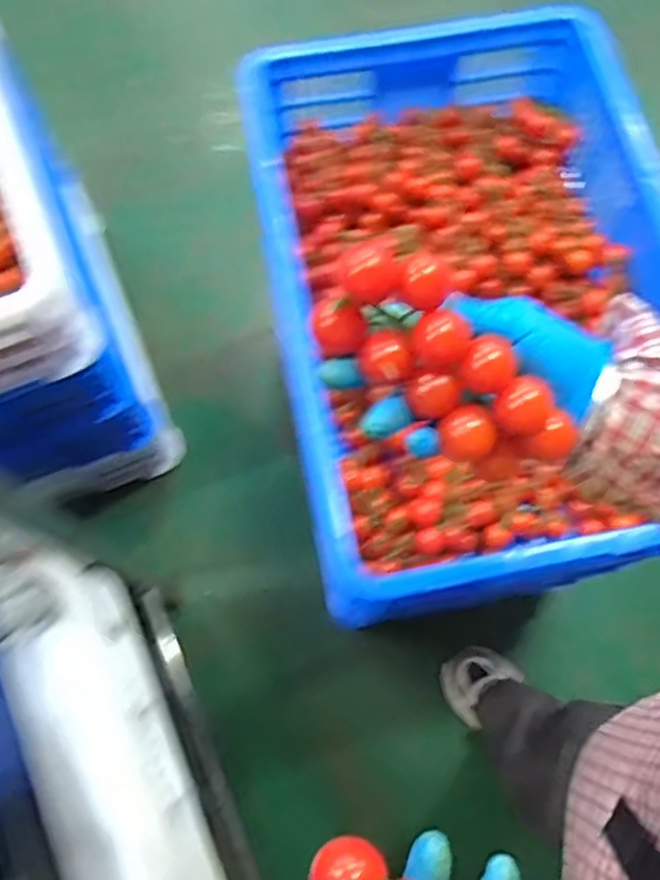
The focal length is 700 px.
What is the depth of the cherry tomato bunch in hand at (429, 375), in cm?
31.7
